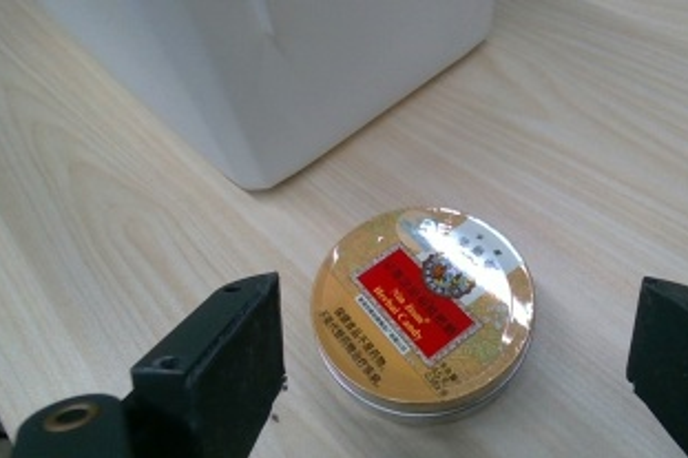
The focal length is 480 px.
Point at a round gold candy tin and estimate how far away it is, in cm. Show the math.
Location: (423, 284)
Edges: (313, 314), (532, 314)
Apparent size = 532 − 313 = 219 px
Real size ≈ 6.8 cm
Distance from the camera = focal length × real size / apparent size = 480 × 6.8 / 219 = 14.9 cm
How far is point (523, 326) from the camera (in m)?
0.145
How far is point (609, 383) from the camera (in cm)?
15.8
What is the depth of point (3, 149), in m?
0.234
